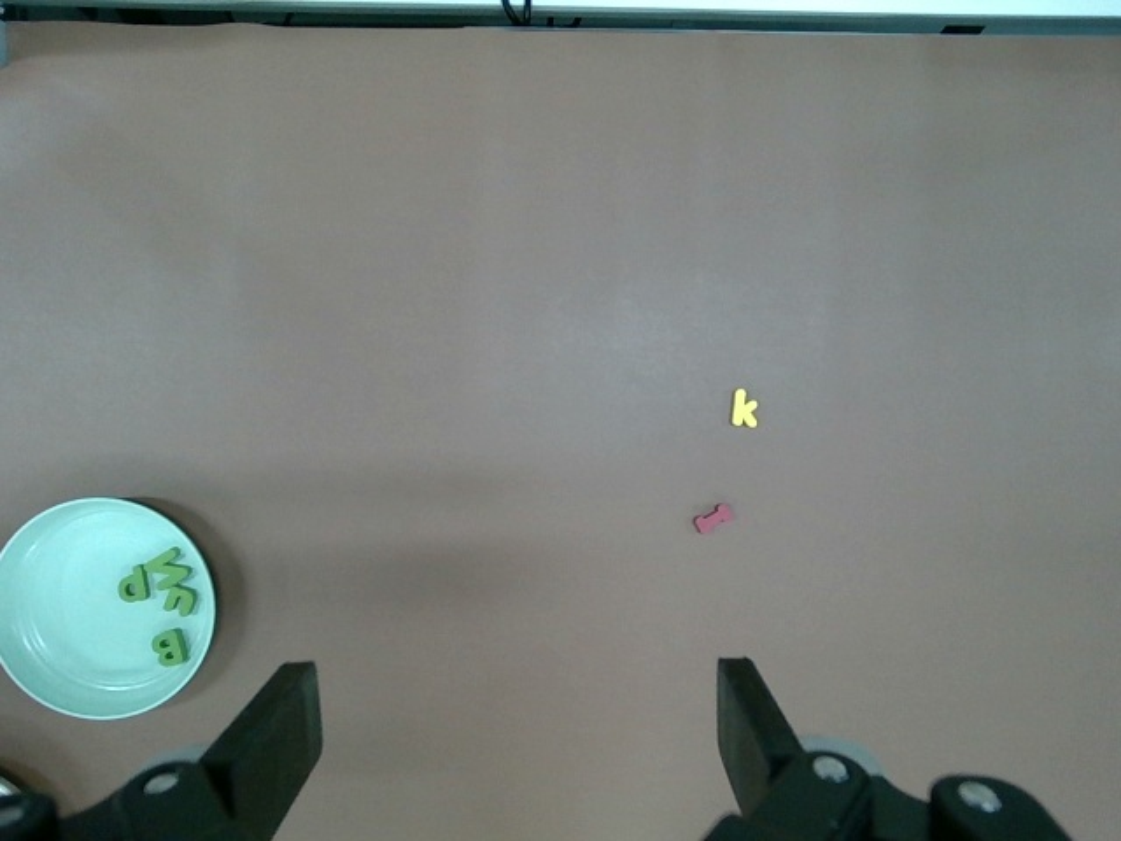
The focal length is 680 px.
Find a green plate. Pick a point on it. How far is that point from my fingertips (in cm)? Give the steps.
Where the fingertips would meet: pixel (519, 670), depth ≈ 16.4 cm
Green plate: pixel (91, 647), depth ≈ 61.3 cm
Forward = object depth - fingertip depth = 61.3 - 16.4 = 44.9 cm
Right of the fingertips ≈ -42.1 cm
Down from the fingertips ≈ 14.5 cm
Total distance = sqrt(forward^2 + right^2 + down^2) = sqrt(44.9^2 + (-42.1)^2 + 14.5^2) = 63.2 cm
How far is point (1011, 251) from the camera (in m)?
0.621
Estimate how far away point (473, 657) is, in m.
0.629
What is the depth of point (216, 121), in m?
0.605
